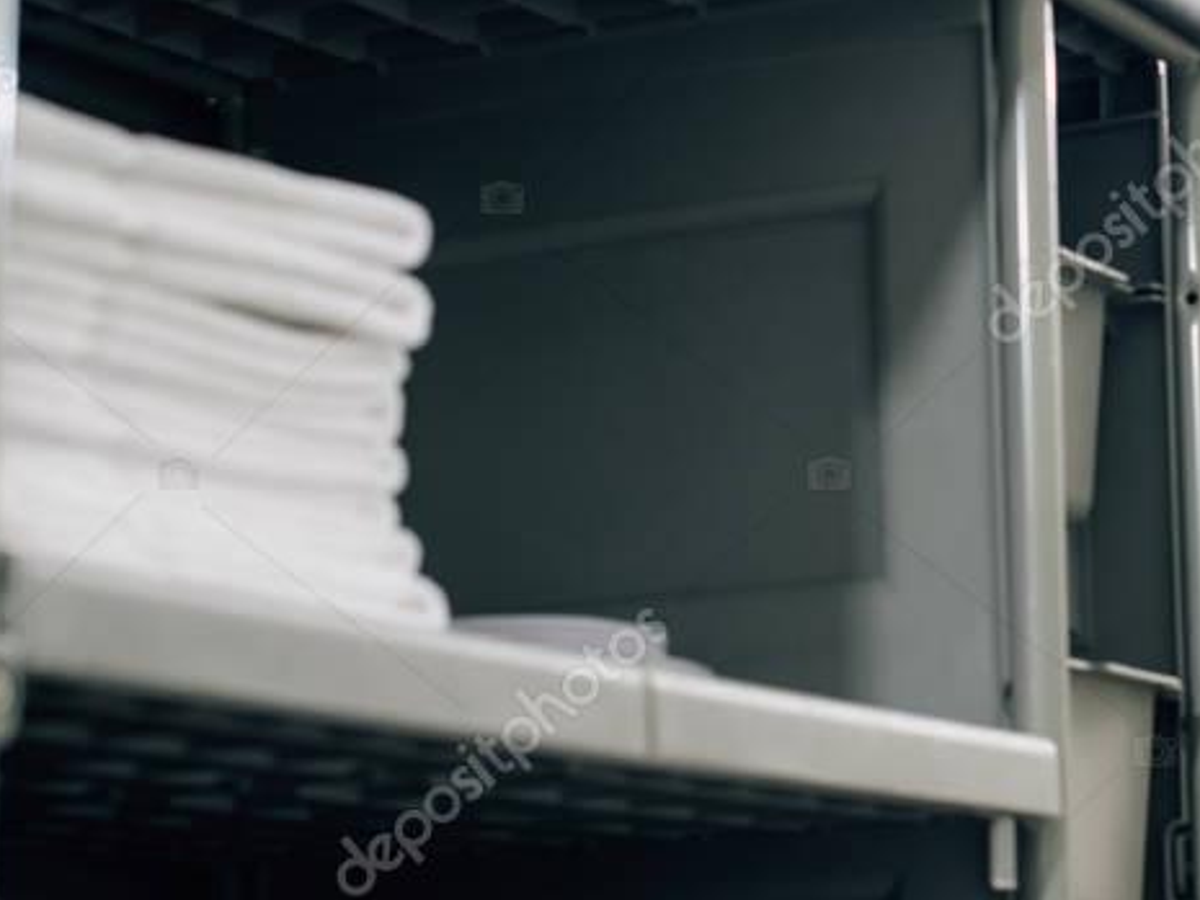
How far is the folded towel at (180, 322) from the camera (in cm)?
106.1
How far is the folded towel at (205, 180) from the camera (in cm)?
108.6
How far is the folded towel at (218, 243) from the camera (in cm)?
107.6
